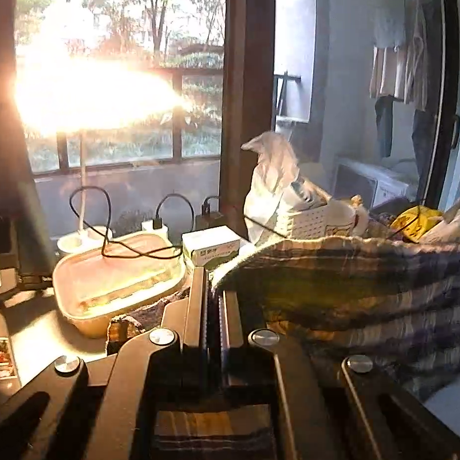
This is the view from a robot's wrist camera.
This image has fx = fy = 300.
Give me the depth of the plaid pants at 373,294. 13.3 cm
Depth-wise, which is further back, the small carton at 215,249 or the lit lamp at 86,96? The small carton
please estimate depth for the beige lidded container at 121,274 36.1 cm
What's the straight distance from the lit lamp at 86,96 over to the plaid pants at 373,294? 29.8 cm
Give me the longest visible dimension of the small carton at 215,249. 7.7 cm
